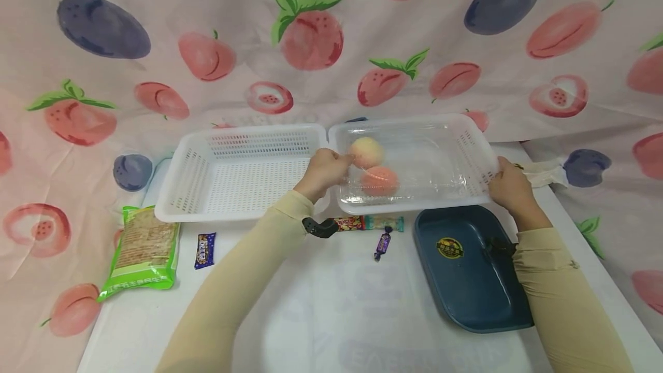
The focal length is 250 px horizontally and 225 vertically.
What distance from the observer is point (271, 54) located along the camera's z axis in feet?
1.433

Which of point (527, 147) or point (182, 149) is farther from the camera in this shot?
point (527, 147)

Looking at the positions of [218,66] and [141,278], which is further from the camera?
[141,278]

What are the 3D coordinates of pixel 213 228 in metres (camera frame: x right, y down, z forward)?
(-0.272, 0.105, 0.579)

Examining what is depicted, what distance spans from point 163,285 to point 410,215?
54.1cm

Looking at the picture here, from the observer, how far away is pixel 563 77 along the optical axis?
0.486 metres

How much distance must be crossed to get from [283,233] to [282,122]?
35.1 cm

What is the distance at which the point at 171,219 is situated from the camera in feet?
1.666

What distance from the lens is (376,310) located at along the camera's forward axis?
0.466 m

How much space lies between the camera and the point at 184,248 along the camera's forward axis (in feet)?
1.804

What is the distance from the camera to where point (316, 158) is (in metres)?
0.428

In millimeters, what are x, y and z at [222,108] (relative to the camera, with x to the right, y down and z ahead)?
(-239, -196, 554)

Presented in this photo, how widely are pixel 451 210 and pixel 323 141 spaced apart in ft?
1.114

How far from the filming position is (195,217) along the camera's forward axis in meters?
0.552

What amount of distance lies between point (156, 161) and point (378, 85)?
0.607 m

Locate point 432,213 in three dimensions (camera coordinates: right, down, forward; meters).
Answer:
(0.233, 0.066, 0.564)

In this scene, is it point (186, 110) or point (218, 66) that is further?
point (186, 110)

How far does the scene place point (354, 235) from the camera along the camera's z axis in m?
0.547

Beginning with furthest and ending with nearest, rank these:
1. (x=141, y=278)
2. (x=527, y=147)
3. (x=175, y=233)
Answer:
1. (x=527, y=147)
2. (x=175, y=233)
3. (x=141, y=278)

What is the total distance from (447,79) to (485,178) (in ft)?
0.803

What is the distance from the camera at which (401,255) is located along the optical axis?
52.5 centimetres

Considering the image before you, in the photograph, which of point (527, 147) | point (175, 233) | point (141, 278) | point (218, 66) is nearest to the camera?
point (218, 66)

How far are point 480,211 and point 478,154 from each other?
0.144 meters
